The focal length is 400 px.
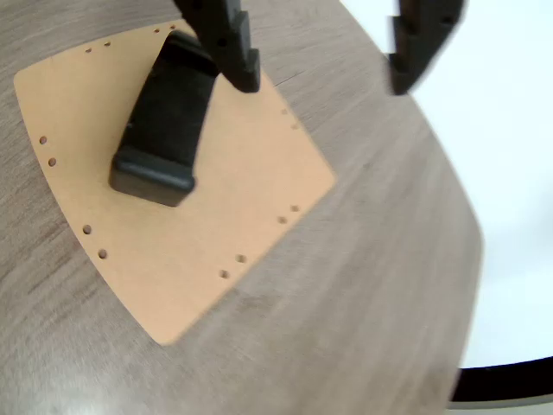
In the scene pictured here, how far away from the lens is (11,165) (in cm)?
15.3

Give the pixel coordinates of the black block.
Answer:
(164, 130)

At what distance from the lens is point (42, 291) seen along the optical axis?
14.5 centimetres

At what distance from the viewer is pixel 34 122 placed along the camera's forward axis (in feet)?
0.547

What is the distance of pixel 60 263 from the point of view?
155mm

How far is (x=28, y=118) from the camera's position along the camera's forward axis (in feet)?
0.539

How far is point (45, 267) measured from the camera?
15.0cm

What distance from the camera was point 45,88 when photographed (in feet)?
0.574

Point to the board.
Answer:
[216,217]

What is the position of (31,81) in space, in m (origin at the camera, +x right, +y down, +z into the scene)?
(-0.126, -0.061, 0.170)

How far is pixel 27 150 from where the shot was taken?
6.30 inches
